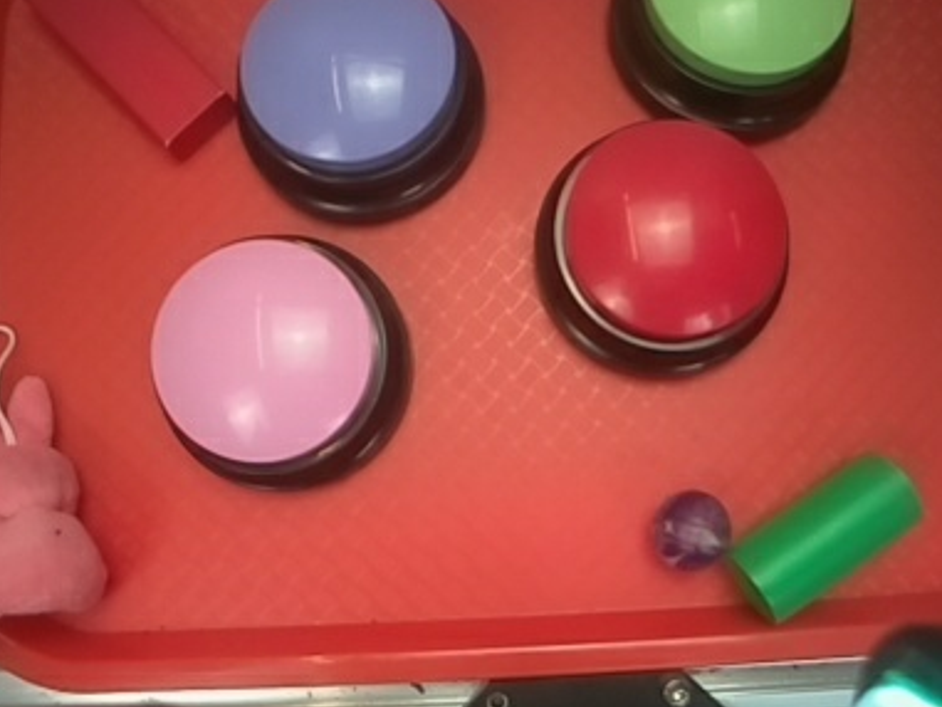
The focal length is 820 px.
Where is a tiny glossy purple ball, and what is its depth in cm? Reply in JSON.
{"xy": [691, 527], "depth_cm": 26.2}
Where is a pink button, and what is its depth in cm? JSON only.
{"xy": [270, 349], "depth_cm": 25.1}
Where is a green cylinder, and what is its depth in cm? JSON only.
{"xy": [829, 532], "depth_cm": 26.1}
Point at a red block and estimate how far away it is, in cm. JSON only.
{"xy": [129, 50], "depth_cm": 28.3}
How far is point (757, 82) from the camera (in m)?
0.265
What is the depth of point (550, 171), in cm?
29.0
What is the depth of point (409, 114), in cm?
26.2
